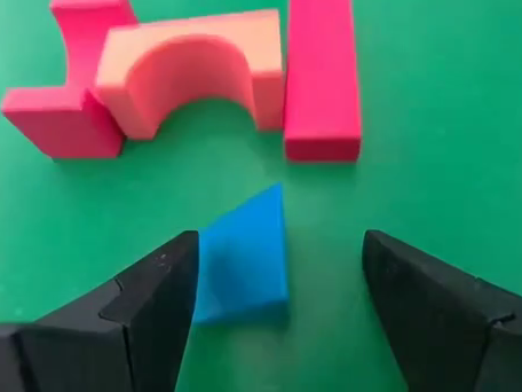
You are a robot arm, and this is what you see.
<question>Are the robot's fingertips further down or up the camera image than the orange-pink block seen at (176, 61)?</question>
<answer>down</answer>
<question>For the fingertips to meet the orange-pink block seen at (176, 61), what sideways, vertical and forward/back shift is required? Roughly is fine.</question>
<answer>0.03 metres left, 0.05 metres up, 0.04 metres forward</answer>
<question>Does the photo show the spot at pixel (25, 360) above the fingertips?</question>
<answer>no</answer>
